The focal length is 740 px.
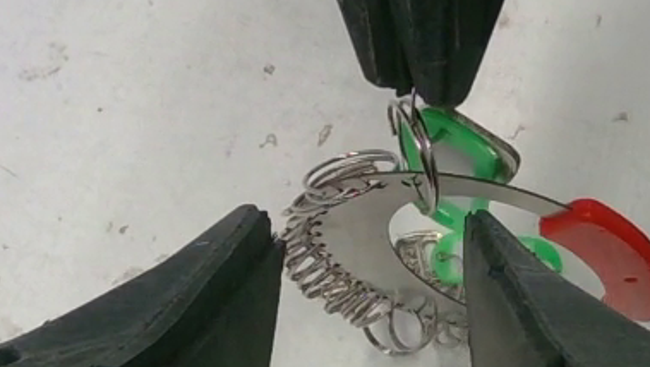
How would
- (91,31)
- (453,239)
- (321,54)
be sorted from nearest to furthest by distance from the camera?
(453,239)
(321,54)
(91,31)

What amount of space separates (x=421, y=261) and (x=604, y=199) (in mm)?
124

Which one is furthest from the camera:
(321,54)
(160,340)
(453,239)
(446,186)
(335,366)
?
(321,54)

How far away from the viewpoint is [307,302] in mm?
290

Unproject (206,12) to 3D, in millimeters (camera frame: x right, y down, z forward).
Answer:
(-57, -83, 362)

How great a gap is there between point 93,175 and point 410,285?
0.176m

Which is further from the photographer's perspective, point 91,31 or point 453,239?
point 91,31

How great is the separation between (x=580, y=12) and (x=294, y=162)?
0.145 m

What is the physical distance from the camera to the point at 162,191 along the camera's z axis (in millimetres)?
323

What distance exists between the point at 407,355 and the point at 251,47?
0.160 metres

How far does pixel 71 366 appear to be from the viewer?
0.074 m

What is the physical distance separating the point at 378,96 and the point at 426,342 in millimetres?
109

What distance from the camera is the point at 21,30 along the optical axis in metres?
0.379

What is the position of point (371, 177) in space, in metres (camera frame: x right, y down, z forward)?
(0.010, -0.001, 0.164)

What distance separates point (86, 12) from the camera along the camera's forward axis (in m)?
0.376

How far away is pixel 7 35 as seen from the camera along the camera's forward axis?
1.243 feet

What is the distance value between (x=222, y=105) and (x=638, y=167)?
18.1 cm

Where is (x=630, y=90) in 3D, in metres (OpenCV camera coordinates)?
(0.130, -0.040, 0.303)

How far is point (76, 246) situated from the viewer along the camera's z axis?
12.58 inches

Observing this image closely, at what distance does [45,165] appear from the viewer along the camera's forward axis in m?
0.340

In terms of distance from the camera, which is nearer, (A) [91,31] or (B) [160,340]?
(B) [160,340]

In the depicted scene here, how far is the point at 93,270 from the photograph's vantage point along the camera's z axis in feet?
1.028

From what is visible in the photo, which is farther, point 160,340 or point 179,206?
point 179,206
